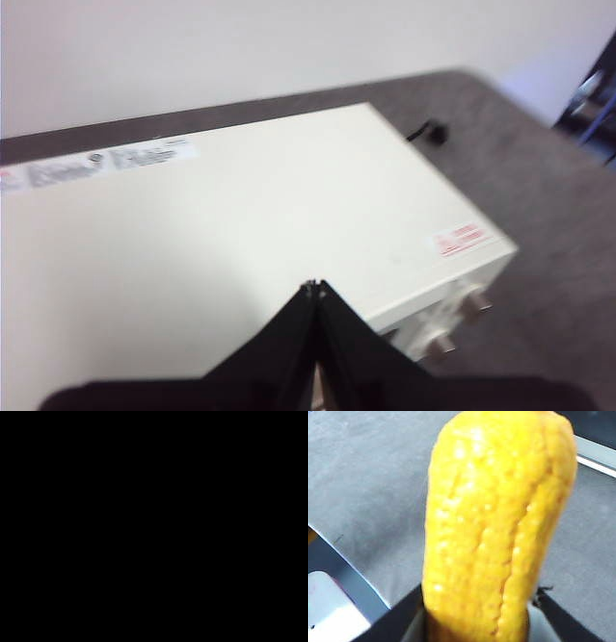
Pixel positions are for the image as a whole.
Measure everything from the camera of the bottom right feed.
- What's the depth of the dark grey matte worktop near (604, 579) in this frame? Report lengths in cm.
- 41.0 centimeters
- Give me the range from the camera to the point at (390, 633). Report lengths in cm.
- 9.6 centimeters
- What's the depth of the point at (592, 475) in this frame? Report lengths in cm.
- 48.4 centimeters
- Does the point at (322, 451) fall at a range of less than 200 centimeters from the camera? (yes/no)
- yes
